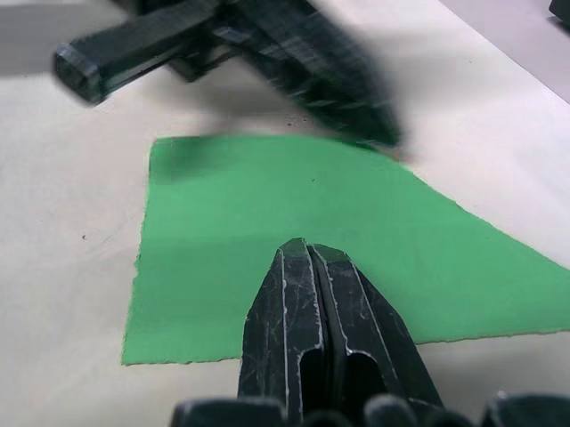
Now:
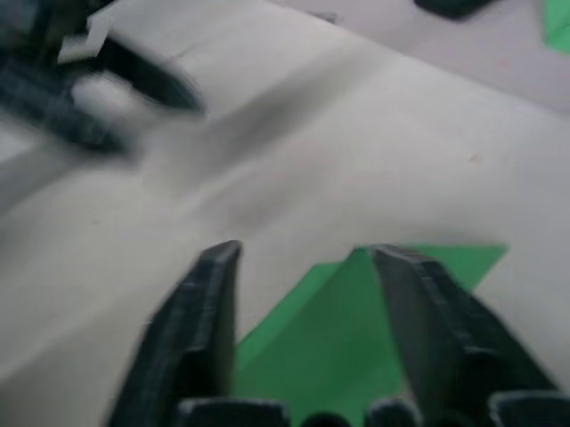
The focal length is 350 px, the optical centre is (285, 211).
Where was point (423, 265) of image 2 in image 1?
on the gripper
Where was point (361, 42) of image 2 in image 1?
[465, 16]
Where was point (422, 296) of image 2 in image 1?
on the gripper
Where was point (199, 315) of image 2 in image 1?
on the gripper
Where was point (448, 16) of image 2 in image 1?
out of view
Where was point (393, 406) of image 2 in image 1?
on the gripper
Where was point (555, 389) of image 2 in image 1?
on the gripper
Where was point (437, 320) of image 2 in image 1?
on the gripper
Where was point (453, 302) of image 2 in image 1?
on the gripper
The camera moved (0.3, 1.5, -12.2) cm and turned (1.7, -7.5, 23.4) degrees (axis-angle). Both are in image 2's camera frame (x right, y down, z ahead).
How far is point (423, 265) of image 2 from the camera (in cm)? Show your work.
Match in image 1: it moves with the camera, so can't triangulate
Estimated depth ≈ 7.7 cm
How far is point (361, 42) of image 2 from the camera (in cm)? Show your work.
Match in image 1: (465, 16)
Lens distortion: small
Corrected for the turn = (465, 16) rotated by (-1.7, 7.5, -23.4) degrees = (424, -49)
Disparity in y = -49 − 42 = -91 px
Pixels from centre = -49 − 211 = -260 px
Depth = (focal length × move down − pixels from centre × move ahead) ÷ disparity = (350 × 1.5 − (-260) × (-12.2)) ÷ (-91) = (525 − 3172) ÷ (-91) = -2647 ÷ (-91) = 29.1 cm
